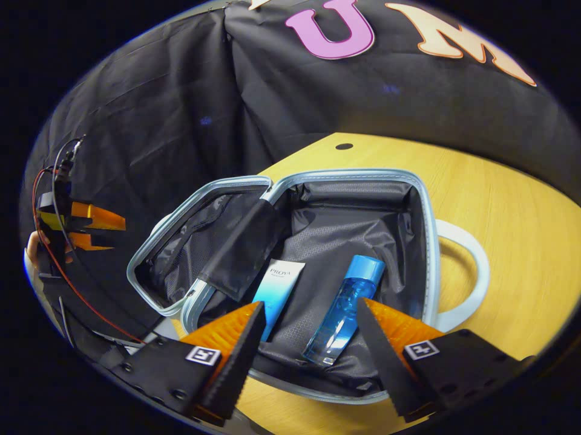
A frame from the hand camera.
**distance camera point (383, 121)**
around 51.1 cm

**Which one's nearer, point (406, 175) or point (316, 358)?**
point (316, 358)

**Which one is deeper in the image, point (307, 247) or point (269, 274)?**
point (307, 247)

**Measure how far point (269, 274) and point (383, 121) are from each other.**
around 60.5 cm

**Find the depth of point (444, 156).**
around 39.0 cm

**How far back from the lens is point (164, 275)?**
around 27.0 cm

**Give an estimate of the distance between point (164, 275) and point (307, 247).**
around 25.0 cm

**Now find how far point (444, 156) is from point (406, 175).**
around 33.8 cm

